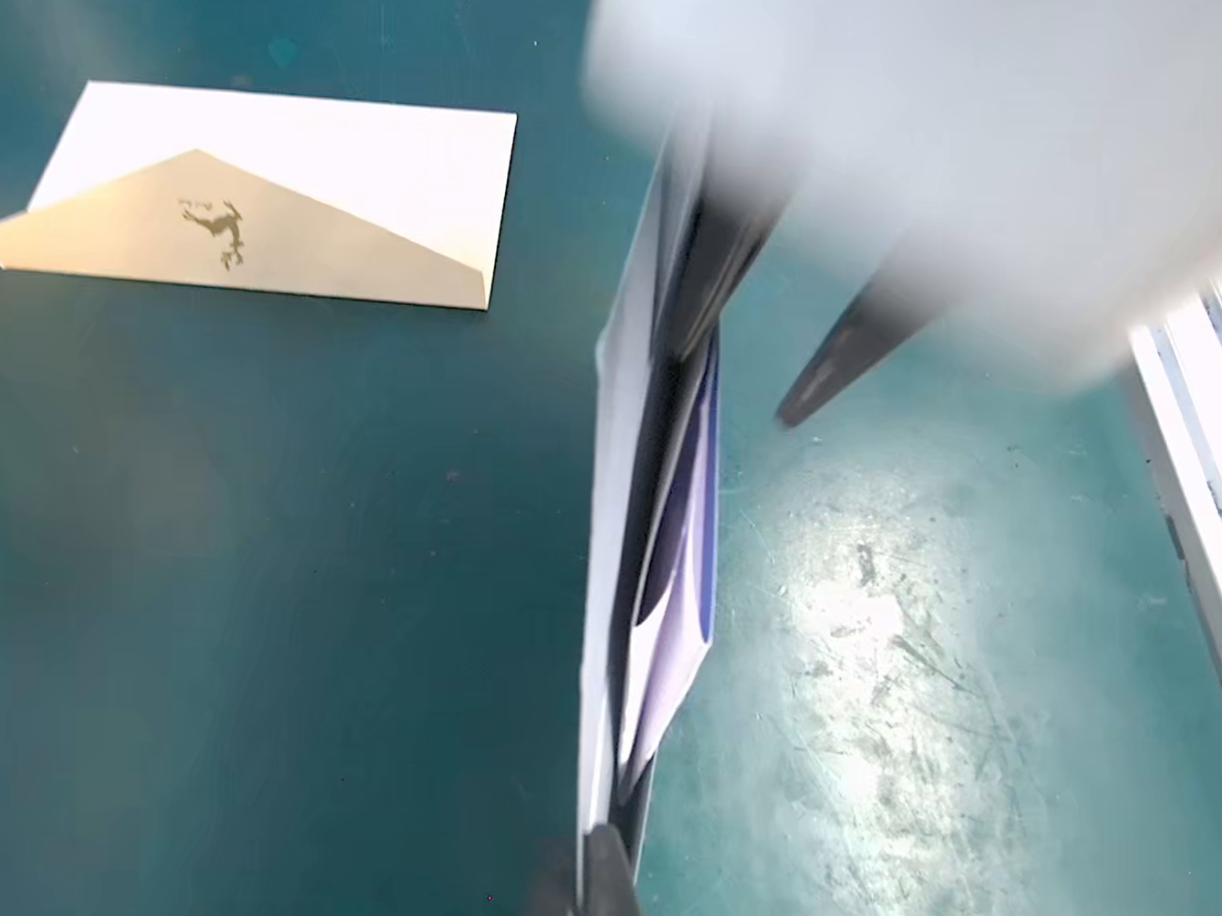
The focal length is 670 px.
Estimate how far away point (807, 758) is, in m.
0.226
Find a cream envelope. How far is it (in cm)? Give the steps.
Position in the image: (232, 189)
Edge pixels: (44, 173), (501, 211)
Apparent size = sqrt((501 - 44)**2 + (211 - 173)**2) = 459 px
Actual size ~ 21.1 cm
Distance from the camera = focal length * actual size / apparent size = 670 * 21.1 / 459 = 30.8 cm
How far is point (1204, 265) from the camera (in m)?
0.063
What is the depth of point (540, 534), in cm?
25.2
